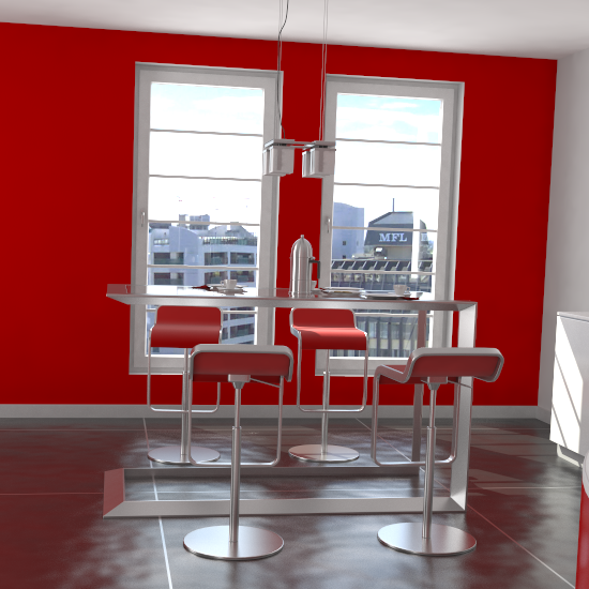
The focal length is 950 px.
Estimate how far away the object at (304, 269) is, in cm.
465.1
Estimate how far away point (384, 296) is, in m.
4.473
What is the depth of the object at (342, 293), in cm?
468.4
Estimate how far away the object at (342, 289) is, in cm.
498.1
